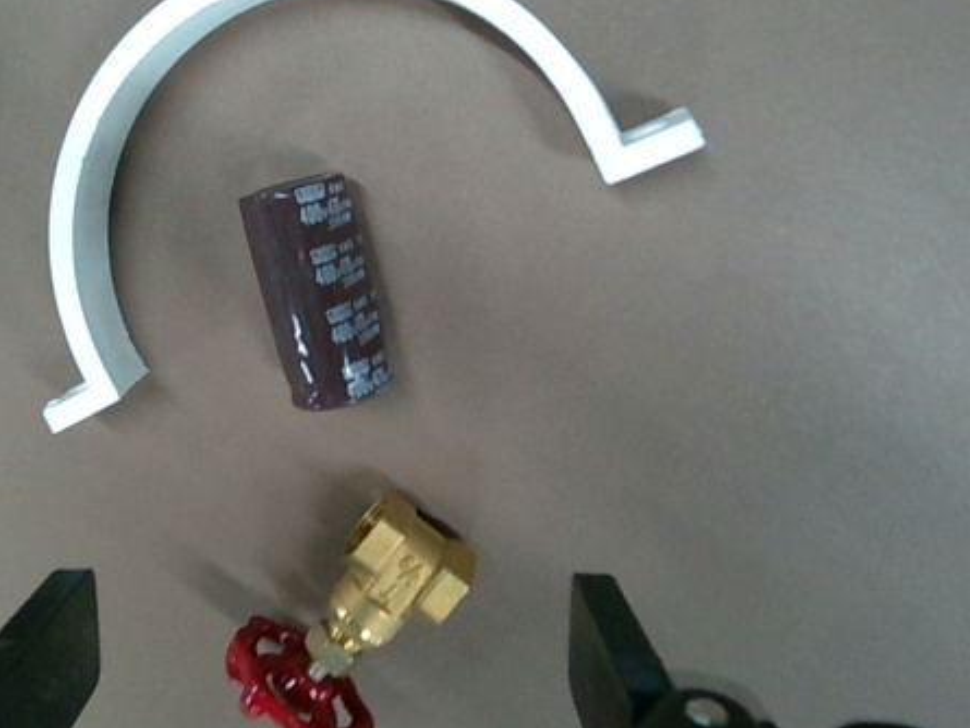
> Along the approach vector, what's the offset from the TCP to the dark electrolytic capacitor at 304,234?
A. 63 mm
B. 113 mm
A.
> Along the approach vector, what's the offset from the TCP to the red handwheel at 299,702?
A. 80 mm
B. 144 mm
A.
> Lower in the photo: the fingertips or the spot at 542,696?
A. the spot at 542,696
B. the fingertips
A.
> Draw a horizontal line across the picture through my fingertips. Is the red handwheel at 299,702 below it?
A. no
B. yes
B.
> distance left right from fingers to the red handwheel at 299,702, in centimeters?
left: 1.6 cm
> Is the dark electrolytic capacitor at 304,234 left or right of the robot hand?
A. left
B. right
A.
